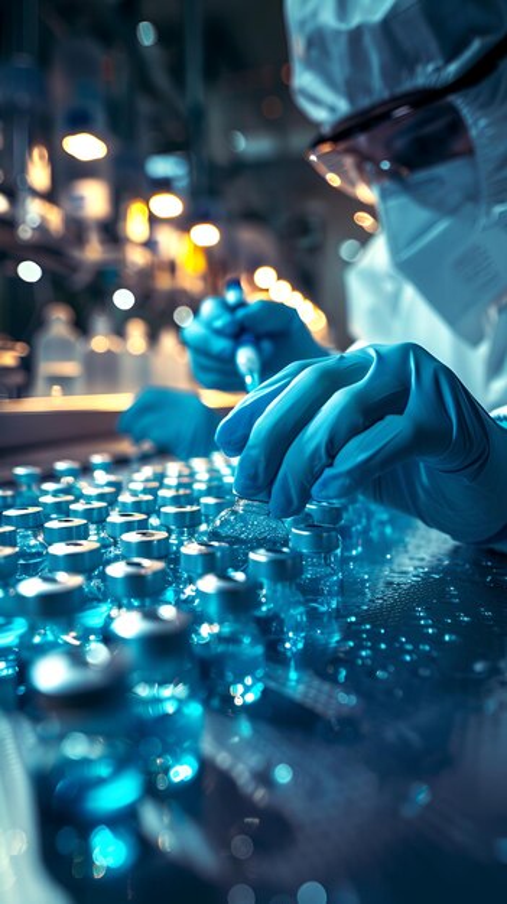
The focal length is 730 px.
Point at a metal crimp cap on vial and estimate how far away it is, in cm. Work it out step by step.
Pixel: (80, 676)
Opposite edges: (31, 682), (127, 672)
Size in the image = sqrt((127 - 31)^2 + (682 - 672)^2) = 97 px
Physical size ≈ 2.1 cm
Distance from the camera = focal length * physical size / size in the image = 730 * 2.1 / 97 = 15.8 cm
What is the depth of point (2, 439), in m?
0.727
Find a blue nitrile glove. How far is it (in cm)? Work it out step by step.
Pixel: (227, 331)
Opposite edges: (187, 345), (311, 334)
Size in the image = sqrt((311 - 187)^2 + (345 - 334)^2) = 124 px
Physical size ≈ 10.5 cm
Distance from the camera = focal length * physical size / size in the image = 730 * 10.5 / 124 = 61.8 cm
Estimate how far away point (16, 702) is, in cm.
19.9
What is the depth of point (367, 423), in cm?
30.8
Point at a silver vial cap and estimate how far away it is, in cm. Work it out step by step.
Pixel: (51, 595)
Opposite edges: (18, 598), (83, 591)
Size in the image = sqrt((83 - 18)^2 + (598 - 591)^2) = 65 px
Physical size ≈ 1.8 cm
Distance from the camera = focal length * physical size / size in the image = 730 * 1.8 / 65 = 20.2 cm
